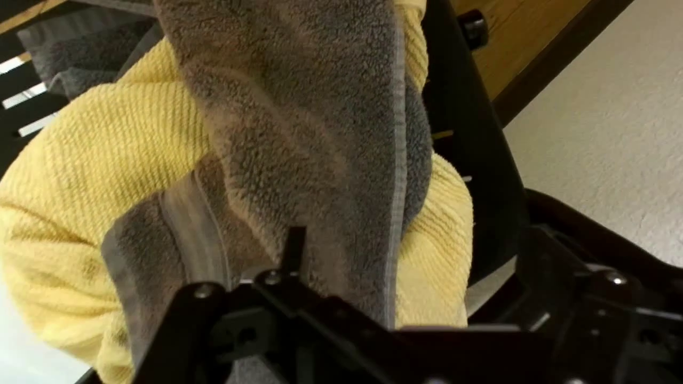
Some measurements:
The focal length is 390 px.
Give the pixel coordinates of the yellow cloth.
117,143
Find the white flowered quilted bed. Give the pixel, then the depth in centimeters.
no white flowered quilted bed visible
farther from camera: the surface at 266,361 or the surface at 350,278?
the surface at 350,278
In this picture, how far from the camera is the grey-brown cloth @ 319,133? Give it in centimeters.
approx. 26.2cm
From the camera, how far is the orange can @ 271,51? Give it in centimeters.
no orange can in this image
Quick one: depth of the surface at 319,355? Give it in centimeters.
approx. 9.7cm
